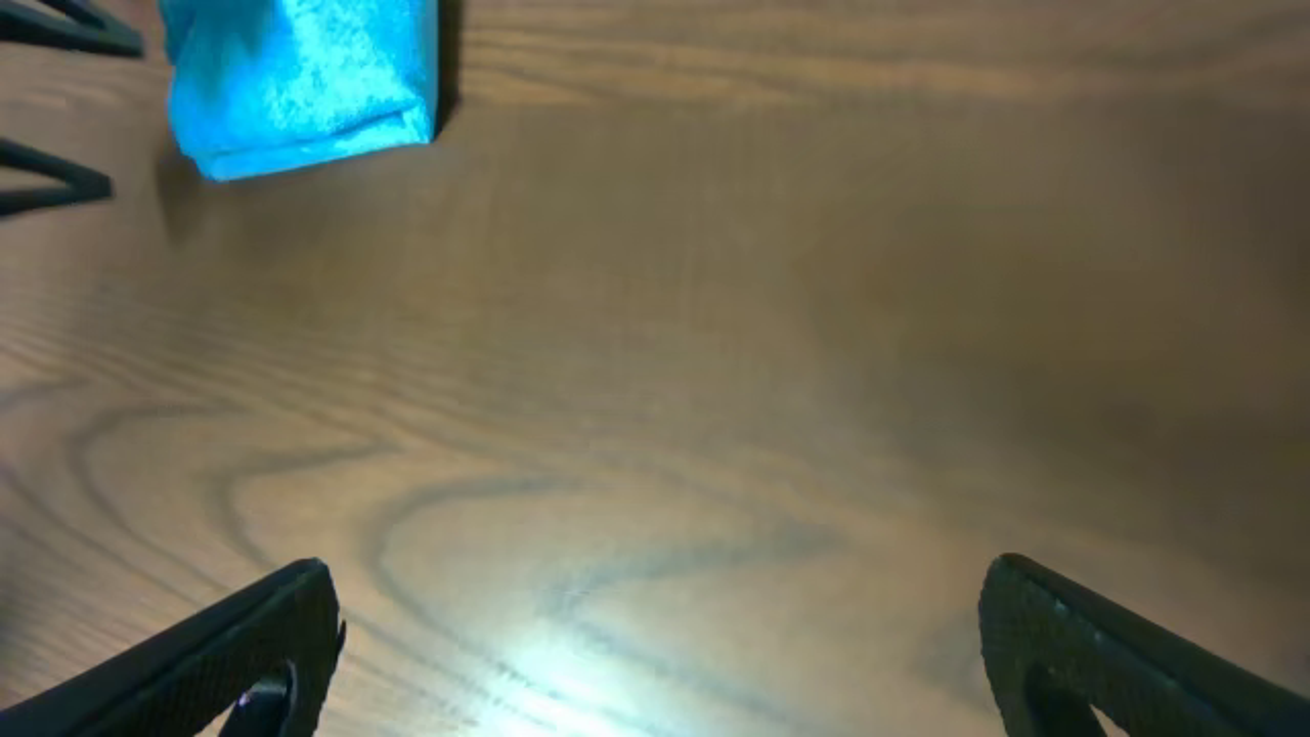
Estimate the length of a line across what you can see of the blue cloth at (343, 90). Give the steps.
Actual size ≈ 13.9 cm
Endpoints: (172, 90), (437, 90)
Size in pixels = 437 − 172 = 265 px
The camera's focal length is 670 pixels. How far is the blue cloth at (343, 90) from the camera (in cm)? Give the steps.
Distance from the camera = focal length × actual size / size in pixels = 670 × 13.9 / 265 = 35.1 cm
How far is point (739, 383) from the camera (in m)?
0.263
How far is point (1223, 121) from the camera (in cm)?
23.6
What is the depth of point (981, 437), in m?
0.232
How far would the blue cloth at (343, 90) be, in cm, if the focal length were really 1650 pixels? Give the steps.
Distance from the camera = focal length × actual size / size in pixels = 1650 × 13.9 / 265 = 86.5 cm
